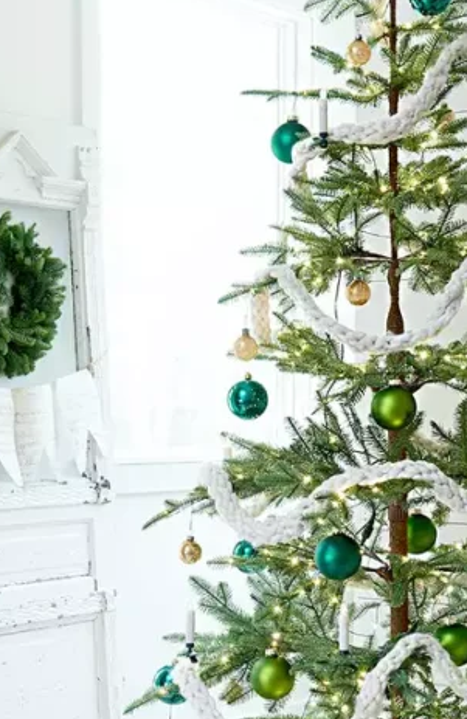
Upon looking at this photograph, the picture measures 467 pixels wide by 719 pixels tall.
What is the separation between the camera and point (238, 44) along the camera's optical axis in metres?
5.25

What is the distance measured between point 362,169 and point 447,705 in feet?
3.10

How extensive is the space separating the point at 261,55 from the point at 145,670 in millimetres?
2147

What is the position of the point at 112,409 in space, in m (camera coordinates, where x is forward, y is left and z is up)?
(4.69, 0.37, -0.16)

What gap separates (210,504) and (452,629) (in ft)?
1.57

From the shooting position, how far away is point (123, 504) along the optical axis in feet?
15.0

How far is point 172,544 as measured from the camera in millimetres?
4774

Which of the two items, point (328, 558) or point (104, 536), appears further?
point (104, 536)

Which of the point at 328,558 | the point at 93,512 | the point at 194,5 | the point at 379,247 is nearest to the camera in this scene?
the point at 328,558

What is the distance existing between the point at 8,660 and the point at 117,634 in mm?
447

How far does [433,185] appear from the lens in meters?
2.66

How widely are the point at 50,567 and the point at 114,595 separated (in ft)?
0.79

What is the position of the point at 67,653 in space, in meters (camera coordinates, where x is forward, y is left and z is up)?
(4.12, 0.45, -0.80)

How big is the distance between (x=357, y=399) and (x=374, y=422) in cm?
9

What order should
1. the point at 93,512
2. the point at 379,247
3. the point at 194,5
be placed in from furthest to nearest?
the point at 194,5
the point at 93,512
the point at 379,247

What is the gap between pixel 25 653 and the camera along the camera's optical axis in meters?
3.99

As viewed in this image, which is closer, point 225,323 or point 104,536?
point 104,536

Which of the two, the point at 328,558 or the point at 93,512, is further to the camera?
the point at 93,512

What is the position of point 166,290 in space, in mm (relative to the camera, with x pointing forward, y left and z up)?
(4913, 210, 216)

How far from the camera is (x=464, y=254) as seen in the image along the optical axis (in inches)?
103

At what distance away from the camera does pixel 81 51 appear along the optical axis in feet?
14.6

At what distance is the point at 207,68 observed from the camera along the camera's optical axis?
202 inches

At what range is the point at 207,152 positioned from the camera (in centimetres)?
512
